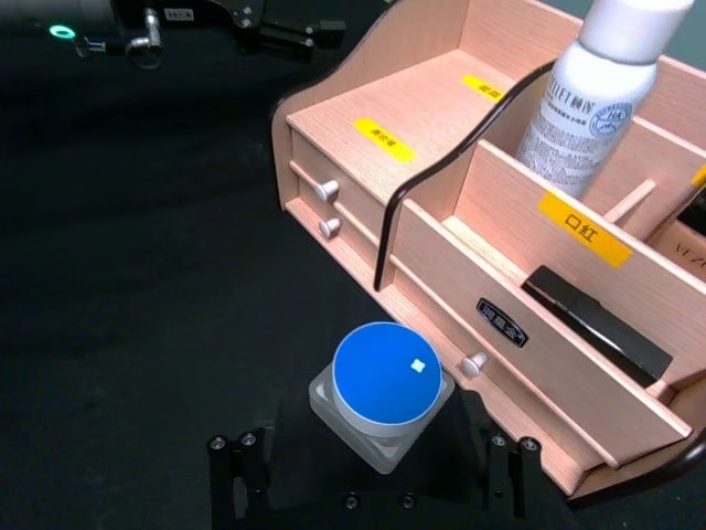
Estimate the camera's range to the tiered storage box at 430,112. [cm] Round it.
It's 30 centimeters away.
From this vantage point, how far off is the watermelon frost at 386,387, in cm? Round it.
That's 21 centimeters.
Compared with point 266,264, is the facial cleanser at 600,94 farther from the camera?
No
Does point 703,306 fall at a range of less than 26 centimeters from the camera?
Yes
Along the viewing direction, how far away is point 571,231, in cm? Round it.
That's 22 centimeters.
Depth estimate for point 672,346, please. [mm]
210 millimeters.
